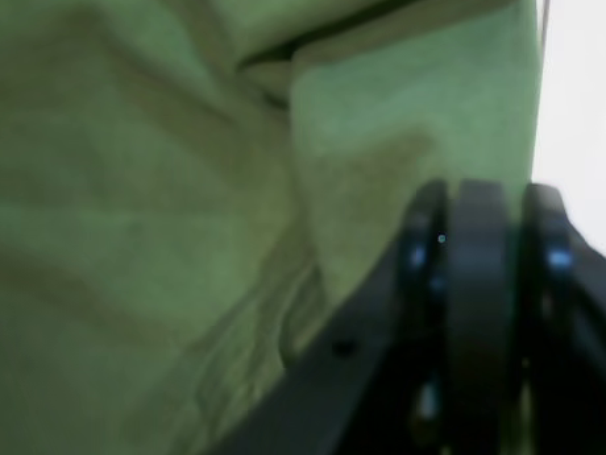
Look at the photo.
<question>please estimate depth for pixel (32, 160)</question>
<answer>roughly 20.6 cm</answer>
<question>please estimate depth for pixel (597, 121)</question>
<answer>roughly 18.7 cm</answer>
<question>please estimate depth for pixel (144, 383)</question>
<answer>roughly 19.6 cm</answer>
